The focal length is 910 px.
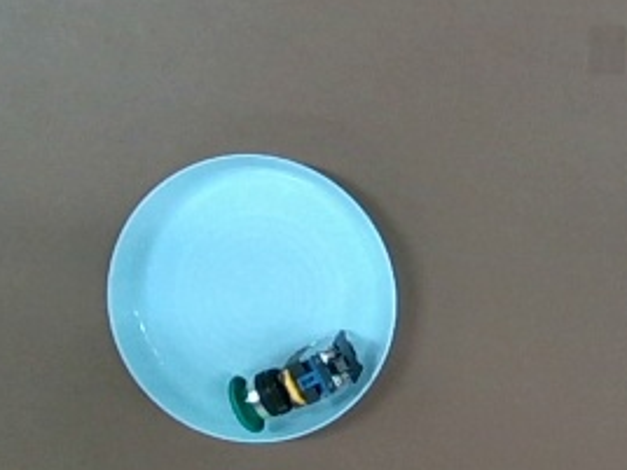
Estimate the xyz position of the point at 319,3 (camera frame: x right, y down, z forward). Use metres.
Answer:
(0.005, -0.146, 0.578)

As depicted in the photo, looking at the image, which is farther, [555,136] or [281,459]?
[281,459]

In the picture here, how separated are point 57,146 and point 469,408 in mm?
317

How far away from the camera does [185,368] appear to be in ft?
2.025

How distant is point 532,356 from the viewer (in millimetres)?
570

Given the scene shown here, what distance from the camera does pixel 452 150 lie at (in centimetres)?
56.8

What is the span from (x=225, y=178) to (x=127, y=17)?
4.74 inches

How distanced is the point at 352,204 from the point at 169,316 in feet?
0.472

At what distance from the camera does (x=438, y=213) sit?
574mm

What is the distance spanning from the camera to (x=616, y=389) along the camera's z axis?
56.0 cm

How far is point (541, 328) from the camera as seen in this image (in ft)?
1.861

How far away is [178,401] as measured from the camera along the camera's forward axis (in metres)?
0.615

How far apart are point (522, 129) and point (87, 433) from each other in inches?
13.87

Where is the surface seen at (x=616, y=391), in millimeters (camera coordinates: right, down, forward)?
(194, 101, 560)

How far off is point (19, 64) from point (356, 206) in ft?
0.785

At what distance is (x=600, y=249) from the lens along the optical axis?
0.554 metres

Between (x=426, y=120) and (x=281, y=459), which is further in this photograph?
(x=281, y=459)

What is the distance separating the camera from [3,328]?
0.648 meters

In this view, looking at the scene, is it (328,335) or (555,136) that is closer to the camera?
(555,136)

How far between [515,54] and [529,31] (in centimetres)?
1.7

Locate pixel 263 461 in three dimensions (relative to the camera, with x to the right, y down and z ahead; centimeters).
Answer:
(-3.1, 15.0, 61.7)
